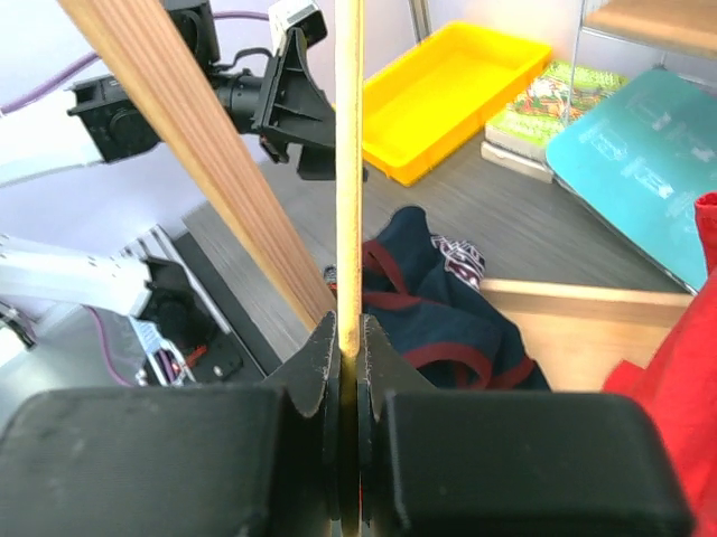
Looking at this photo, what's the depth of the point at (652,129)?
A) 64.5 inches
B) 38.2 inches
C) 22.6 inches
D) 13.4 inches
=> C
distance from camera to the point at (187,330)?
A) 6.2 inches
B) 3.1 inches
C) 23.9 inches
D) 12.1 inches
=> C
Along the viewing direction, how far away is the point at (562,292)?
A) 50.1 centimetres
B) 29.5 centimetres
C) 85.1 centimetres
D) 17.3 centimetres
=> A
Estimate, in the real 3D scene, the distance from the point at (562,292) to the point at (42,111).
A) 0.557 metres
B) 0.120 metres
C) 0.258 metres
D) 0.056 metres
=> A
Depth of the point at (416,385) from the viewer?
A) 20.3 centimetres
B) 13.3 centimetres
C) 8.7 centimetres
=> C
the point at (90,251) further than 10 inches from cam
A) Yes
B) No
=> A
